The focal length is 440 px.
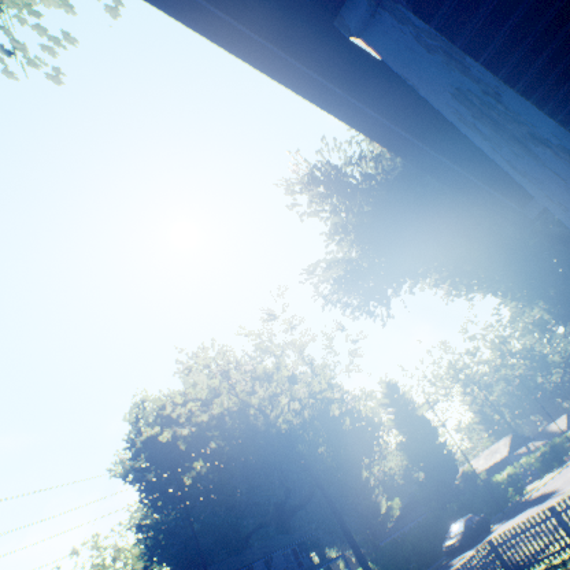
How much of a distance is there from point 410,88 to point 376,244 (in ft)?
75.1

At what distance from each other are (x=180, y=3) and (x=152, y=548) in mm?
77509

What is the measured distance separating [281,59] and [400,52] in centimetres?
148

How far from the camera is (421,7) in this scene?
82.7 inches

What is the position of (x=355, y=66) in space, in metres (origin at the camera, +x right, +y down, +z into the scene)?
(0.53, -1.57, 3.19)

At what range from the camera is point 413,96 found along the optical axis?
3357mm

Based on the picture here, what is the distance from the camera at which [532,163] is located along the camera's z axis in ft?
4.31

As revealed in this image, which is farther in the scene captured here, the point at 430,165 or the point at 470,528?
the point at 470,528

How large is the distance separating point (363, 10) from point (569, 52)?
1828 mm

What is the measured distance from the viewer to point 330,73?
10.5 ft

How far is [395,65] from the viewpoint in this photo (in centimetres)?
174

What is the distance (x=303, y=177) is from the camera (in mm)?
31039

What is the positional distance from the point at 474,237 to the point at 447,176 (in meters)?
25.1

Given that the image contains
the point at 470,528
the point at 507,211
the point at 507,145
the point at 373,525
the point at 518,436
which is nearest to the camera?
the point at 507,145

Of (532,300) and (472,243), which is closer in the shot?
(472,243)

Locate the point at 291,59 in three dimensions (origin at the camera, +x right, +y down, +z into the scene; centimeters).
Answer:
(6, -155, 309)

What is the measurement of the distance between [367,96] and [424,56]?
1.79m

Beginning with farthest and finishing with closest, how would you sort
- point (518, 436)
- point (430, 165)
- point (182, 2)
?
point (518, 436) > point (430, 165) > point (182, 2)

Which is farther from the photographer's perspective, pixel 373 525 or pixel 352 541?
pixel 373 525

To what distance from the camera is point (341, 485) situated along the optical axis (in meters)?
67.4

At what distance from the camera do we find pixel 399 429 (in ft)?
165

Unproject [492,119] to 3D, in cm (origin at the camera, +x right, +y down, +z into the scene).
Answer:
(70, -55, 142)

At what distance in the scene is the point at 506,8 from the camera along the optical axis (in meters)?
2.31
